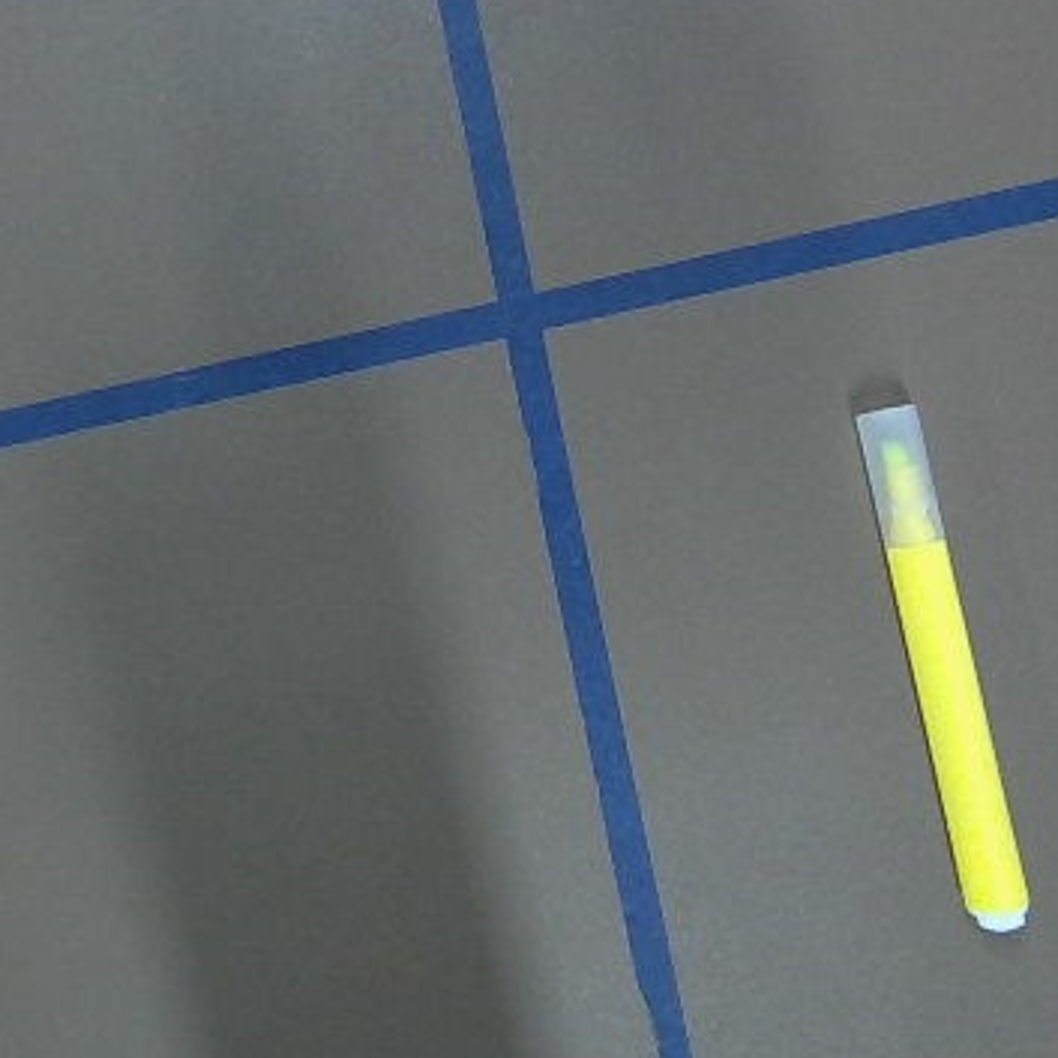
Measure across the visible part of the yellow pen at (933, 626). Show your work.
Real span ≈ 13.4 cm
Endpoints: (883, 408), (1003, 931)
Span in the image = √((1003 - 883)² + (931 - 408)²) = 537 px
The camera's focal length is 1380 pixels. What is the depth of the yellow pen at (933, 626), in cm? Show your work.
Depth = focal length × real span / span in the image = 1380 × 13.4 / 537 = 34.4 cm
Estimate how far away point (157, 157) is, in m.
0.38
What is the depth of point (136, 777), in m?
0.38
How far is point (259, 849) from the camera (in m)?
0.38
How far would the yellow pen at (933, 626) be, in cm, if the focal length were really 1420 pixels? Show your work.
Depth = focal length × real span / span in the image = 1420 × 13.4 / 537 = 35.4 cm
